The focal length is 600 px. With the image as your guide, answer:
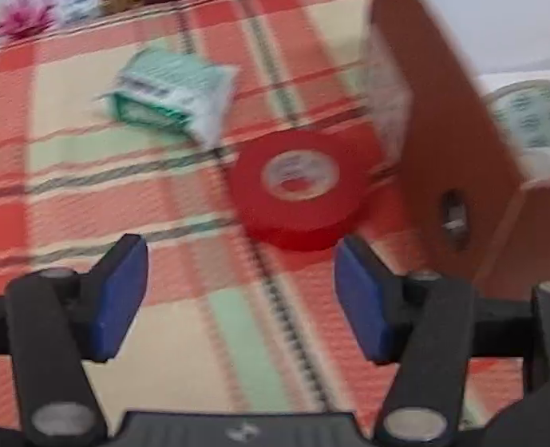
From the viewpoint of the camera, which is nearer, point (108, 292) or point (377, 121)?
point (108, 292)

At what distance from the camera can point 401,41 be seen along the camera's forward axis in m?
0.259

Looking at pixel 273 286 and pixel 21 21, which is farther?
pixel 21 21

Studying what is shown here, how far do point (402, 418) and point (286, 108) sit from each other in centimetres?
28.9

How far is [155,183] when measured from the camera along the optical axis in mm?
307

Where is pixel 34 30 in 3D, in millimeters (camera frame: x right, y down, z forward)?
(-184, -143, 412)

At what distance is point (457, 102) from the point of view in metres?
0.208

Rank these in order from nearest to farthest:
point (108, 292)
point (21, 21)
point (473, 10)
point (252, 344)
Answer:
point (108, 292), point (252, 344), point (473, 10), point (21, 21)

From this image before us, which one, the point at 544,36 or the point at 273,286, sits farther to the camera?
the point at 544,36

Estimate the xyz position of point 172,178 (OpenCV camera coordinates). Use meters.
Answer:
(-0.054, -0.023, 0.309)

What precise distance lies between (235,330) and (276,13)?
0.244 metres

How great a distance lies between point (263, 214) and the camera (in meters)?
0.276

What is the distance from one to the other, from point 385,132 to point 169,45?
0.163 m

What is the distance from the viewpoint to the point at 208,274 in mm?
271

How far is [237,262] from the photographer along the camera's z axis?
0.275 meters

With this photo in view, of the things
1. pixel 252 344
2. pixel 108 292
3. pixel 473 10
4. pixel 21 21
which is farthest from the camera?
pixel 21 21

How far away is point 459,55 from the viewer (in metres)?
0.201

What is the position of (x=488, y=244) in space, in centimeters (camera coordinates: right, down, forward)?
(7.3, 0.9, 19.8)

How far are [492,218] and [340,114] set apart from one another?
16.4 centimetres

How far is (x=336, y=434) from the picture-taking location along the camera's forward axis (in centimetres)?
6.4

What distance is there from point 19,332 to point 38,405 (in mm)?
19

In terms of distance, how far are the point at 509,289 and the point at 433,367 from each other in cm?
15.2

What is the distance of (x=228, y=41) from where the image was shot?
37.9 cm
